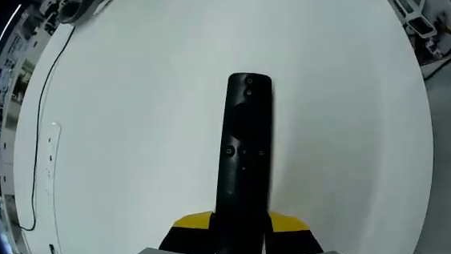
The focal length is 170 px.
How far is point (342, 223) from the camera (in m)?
0.122
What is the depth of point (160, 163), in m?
0.141
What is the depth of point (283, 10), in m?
0.179
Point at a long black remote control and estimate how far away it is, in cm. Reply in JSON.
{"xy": [241, 215], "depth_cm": 10.3}
